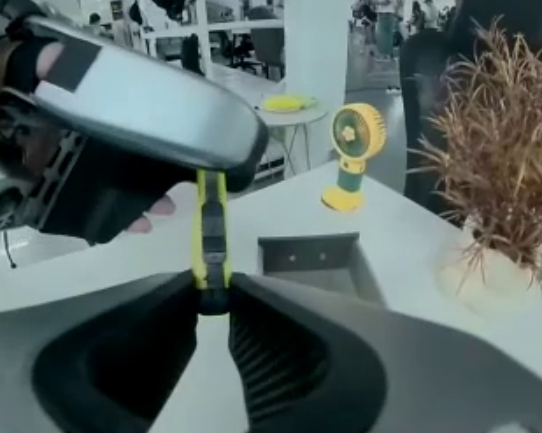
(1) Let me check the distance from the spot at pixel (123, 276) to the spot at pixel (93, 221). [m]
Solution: 0.215 m
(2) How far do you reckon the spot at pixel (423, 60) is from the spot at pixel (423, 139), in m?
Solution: 0.162 m
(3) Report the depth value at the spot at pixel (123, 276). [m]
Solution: 0.305 m
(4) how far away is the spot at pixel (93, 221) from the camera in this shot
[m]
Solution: 0.122 m
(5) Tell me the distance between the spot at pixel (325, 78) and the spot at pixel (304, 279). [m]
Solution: 1.222 m
